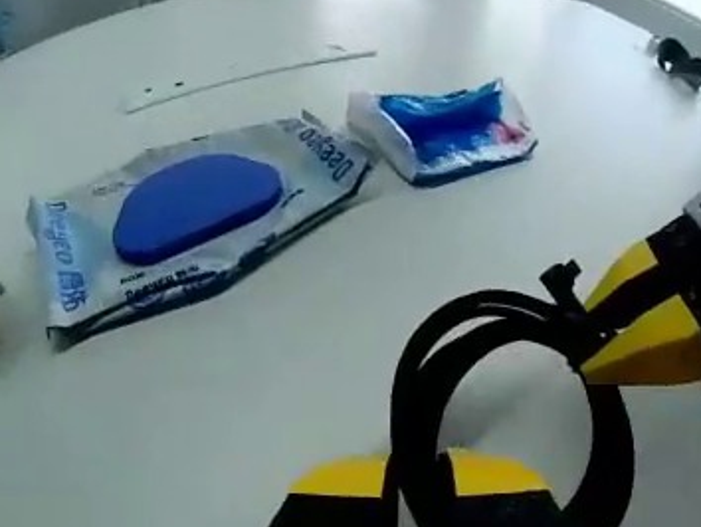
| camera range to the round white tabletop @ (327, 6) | 24.9 inches |
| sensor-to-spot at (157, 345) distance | 7.3 inches |
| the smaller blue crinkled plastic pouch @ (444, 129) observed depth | 12.1 inches |
